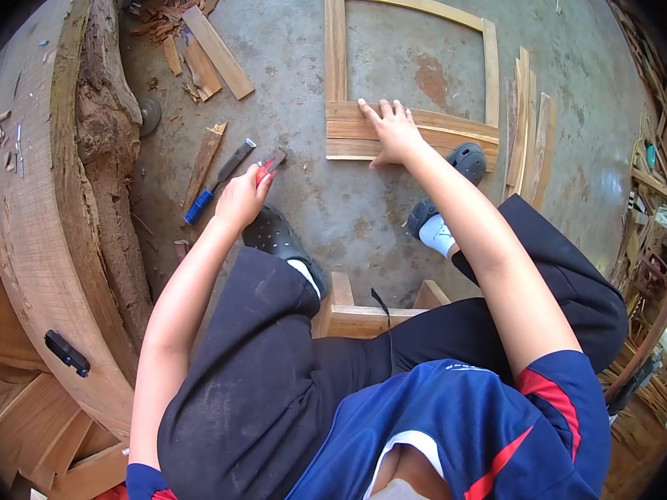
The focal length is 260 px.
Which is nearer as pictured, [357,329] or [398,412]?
[398,412]

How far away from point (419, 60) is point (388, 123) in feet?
0.71

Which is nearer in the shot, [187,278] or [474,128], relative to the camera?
[187,278]

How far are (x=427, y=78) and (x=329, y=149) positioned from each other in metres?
0.29

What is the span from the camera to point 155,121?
0.40 meters

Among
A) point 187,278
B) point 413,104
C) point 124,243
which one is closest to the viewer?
point 187,278

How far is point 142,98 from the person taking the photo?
0.37 m

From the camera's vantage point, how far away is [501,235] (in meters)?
0.26

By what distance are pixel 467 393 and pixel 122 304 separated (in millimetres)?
569

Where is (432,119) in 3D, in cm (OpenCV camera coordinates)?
(21.4, -28.2, 47.0)

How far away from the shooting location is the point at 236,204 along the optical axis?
39.5 cm

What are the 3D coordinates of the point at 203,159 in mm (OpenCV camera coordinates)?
(-270, -193, 463)

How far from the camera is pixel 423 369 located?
0.23 metres

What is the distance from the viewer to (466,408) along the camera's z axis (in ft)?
0.51

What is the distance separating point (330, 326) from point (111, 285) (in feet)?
1.49

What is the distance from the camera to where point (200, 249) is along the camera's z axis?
0.35 meters

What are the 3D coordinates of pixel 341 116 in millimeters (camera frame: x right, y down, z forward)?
(16, -261, 452)

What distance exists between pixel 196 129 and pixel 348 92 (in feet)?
1.06

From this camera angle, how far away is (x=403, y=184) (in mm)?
554

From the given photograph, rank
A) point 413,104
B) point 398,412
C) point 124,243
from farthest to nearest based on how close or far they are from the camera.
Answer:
1. point 413,104
2. point 124,243
3. point 398,412

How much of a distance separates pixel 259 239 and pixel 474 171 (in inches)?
18.20

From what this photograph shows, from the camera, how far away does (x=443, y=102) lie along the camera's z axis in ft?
1.57

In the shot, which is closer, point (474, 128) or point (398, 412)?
point (398, 412)
